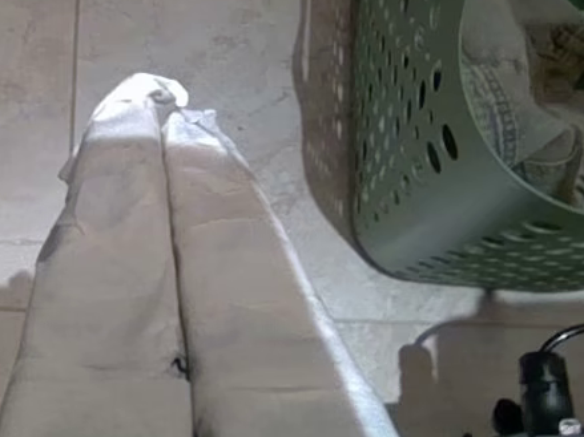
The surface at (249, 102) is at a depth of 0.82 m.
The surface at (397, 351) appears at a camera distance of 0.78 m.
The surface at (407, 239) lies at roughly 0.68 m from the camera.
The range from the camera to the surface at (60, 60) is 0.78 m.
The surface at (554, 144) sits 0.77 m from the camera.
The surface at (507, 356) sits 0.81 m from the camera.
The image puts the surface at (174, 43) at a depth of 0.81 m.
